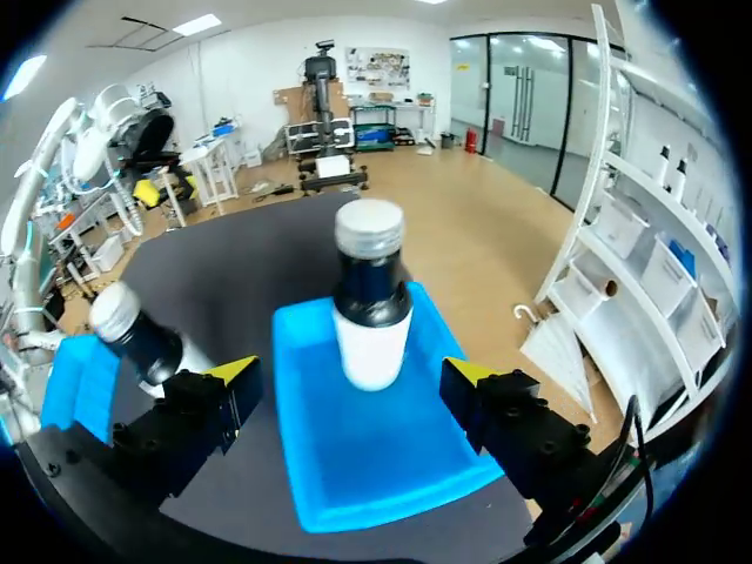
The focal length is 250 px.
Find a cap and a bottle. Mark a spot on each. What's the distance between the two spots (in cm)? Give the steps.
Cap: pixel (369, 226), depth: about 13.8 cm
Bottle: pixel (371, 296), depth: about 16.7 cm
Gap across the image: about 4.2 cm
Depth gap = 16.7 - 13.8 = 2.9 cm
Total distance = sqrt(gap across the image^2 + depth gap^2) = sqrt(4.2^2 + 2.9^2) = 5.1 cm
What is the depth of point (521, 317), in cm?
121.0
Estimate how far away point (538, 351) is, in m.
0.977
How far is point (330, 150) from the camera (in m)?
2.268
